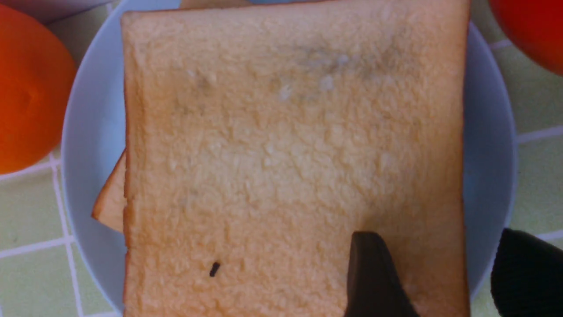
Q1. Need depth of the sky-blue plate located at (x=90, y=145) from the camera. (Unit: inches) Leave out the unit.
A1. 7.1

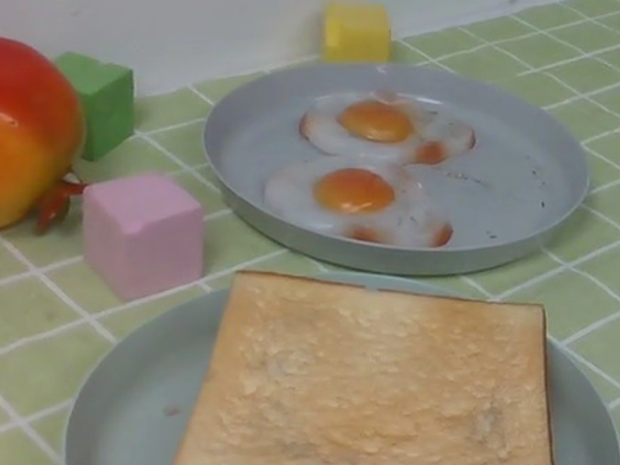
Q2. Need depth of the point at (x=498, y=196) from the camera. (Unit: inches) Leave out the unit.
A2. 23.6

